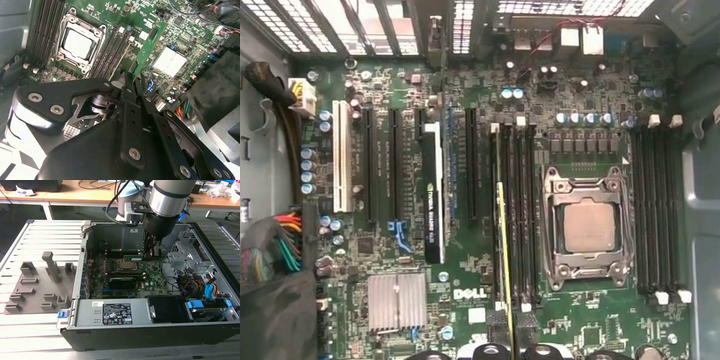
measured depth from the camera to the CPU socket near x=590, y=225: 11.3 inches
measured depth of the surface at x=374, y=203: 11.0 inches
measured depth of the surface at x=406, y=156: 11.3 inches
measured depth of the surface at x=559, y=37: 10.9 inches
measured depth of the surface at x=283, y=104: 9.5 inches
